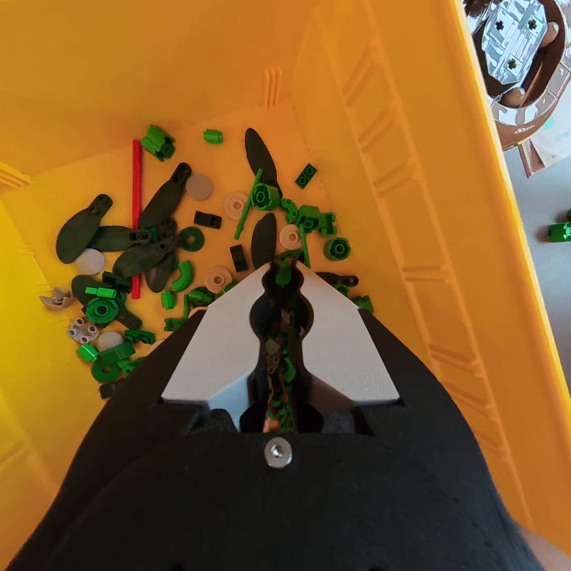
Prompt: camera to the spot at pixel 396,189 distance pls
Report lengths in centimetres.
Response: 11.1 centimetres

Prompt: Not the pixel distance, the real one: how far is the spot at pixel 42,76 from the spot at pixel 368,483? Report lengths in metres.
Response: 0.172 metres

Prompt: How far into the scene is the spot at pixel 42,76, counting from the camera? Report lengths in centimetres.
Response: 9.5 centimetres

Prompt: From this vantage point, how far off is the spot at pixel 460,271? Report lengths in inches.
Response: 3.9 inches

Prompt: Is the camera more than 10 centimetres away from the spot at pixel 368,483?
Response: nope

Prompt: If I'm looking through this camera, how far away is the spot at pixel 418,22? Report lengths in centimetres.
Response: 7.7 centimetres

